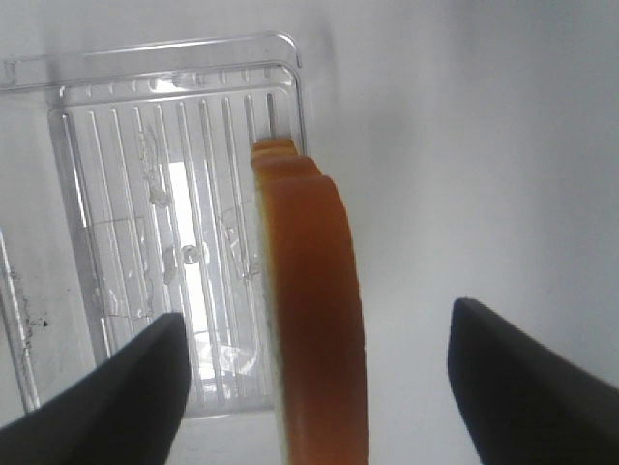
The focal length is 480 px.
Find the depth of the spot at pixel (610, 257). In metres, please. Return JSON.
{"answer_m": 0.251}
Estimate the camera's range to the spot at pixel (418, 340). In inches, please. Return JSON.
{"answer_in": 10.3}
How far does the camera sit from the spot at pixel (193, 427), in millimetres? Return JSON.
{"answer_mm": 272}
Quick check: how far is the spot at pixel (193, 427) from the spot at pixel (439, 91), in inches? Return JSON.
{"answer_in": 8.8}
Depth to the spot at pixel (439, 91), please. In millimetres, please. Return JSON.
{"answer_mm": 236}
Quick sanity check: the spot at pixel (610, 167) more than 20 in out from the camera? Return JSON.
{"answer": false}
